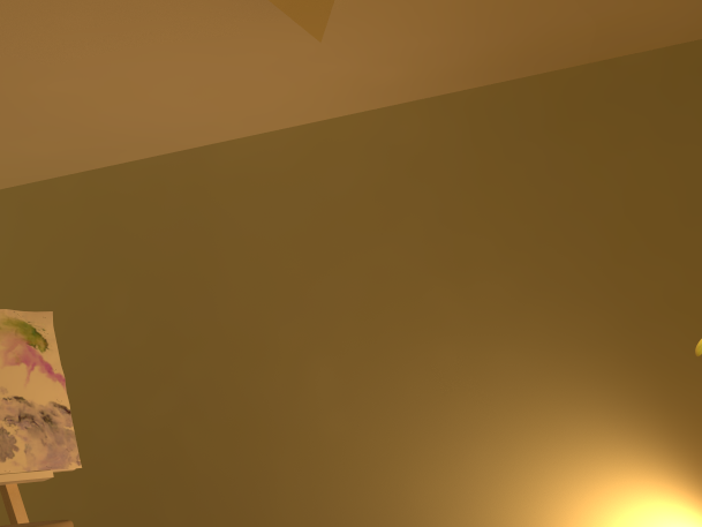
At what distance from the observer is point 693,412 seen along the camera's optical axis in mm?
4388

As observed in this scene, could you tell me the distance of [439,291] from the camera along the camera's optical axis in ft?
16.3

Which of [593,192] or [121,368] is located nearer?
[593,192]

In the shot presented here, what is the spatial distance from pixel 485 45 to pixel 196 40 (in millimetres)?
1235

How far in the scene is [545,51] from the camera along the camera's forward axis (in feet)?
15.2

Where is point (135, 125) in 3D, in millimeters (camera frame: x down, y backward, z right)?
(-680, -5238, -1061)

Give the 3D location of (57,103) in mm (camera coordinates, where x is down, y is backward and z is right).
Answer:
(-725, -4862, -1334)

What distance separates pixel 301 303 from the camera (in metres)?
5.28

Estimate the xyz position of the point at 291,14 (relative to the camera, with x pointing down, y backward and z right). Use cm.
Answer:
(-82, -348, -19)

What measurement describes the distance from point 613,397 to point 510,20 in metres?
1.72

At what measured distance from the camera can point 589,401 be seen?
459 cm

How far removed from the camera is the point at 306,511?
5118 millimetres

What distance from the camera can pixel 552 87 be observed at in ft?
15.9

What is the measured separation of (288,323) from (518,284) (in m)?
1.23

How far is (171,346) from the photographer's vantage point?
558 centimetres

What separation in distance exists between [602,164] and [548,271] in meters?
0.56

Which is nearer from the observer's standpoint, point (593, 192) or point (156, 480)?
point (593, 192)

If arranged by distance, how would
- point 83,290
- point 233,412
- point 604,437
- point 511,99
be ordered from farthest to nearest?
point 83,290
point 233,412
point 511,99
point 604,437

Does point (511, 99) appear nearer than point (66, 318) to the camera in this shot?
Yes

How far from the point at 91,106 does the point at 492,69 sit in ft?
6.15

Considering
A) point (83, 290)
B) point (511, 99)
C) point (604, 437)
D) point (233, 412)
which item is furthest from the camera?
point (83, 290)

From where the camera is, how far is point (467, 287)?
4.91 metres

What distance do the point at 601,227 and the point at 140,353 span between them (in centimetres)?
258
